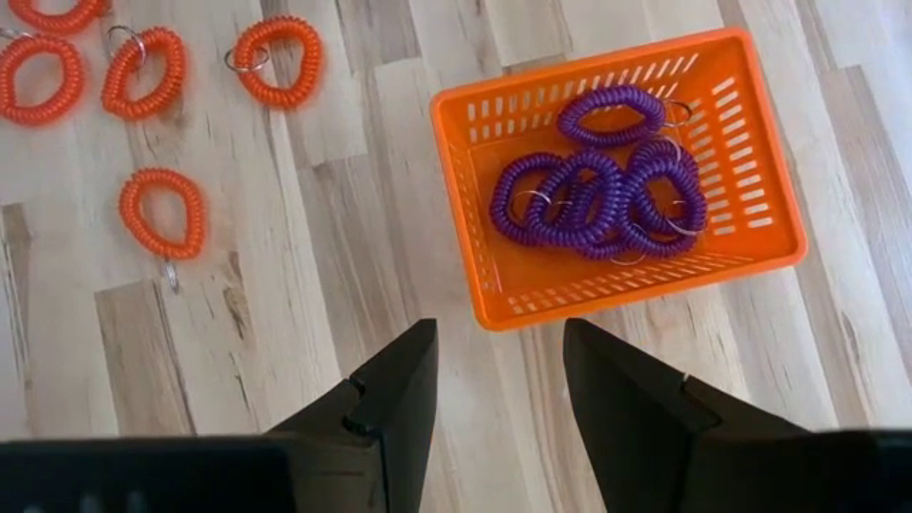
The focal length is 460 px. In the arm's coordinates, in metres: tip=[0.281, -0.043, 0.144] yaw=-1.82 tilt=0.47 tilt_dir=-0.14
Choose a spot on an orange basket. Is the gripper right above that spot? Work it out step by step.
Orange basket: pixel (755, 214)
Going straight down, the gripper lands at: (499, 322)
Error right in the image ≈ 0.127 m
Error up in the image ≈ 0.053 m
Image right, in the arm's axes = (cos(yaw), sin(yaw)) = (cos(-1.82), sin(-1.82)) = (-0.247, -0.969)
Image up, in the arm's axes = (-sin(yaw), cos(yaw)) = (0.969, -0.247)
Move = error right · image right + error up · image up = 0.127 · (-0.247, -0.969) + 0.053 · (0.969, -0.247) = (0.020, -0.136) m
Goal = tip + move = (0.281, -0.043) + (0.020, -0.136) = (0.301, -0.179) m
Length of the move = √(0.020² + (-0.136)²) = 0.137 m
Lined up (within 0.02 m)? 0.137 ≥ 0.02, so no
